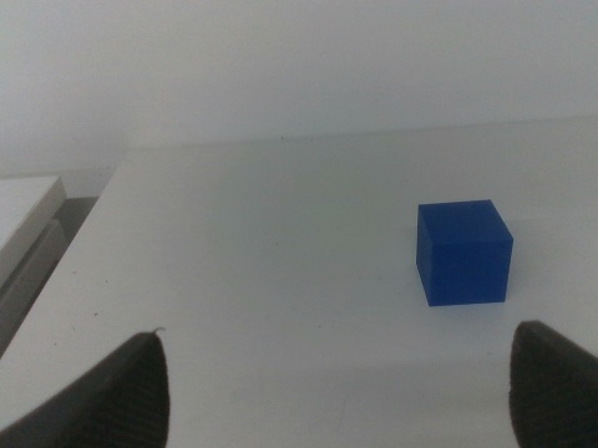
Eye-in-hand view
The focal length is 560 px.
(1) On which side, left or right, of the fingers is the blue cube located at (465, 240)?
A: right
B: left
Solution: A
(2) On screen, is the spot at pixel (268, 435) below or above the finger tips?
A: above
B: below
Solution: B
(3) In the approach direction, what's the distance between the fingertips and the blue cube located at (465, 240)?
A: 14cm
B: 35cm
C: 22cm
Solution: C
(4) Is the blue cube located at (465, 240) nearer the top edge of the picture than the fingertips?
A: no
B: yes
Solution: B
